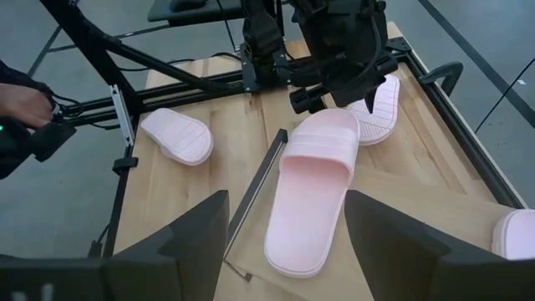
How far does the pink slide at (318,158) sit to either side of the jaws?
[A] 2.2 in left
[B] 2.2 in right
Answer: B
how far ahead of the gripper tips is the pink slide at (318,158) along its axis
[A] 4.4 in
[B] 8.8 in
Answer: B
